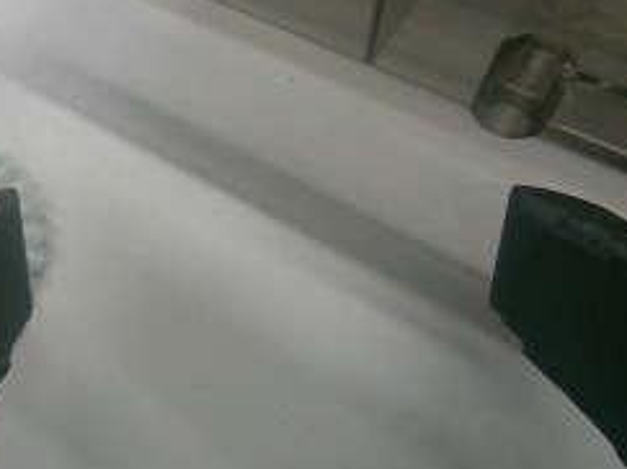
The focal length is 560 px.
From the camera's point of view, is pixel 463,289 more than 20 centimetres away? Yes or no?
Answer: no
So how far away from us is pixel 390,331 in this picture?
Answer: 11.4 centimetres
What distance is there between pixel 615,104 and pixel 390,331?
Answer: 5.6 centimetres
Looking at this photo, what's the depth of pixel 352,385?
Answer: 10.8 centimetres
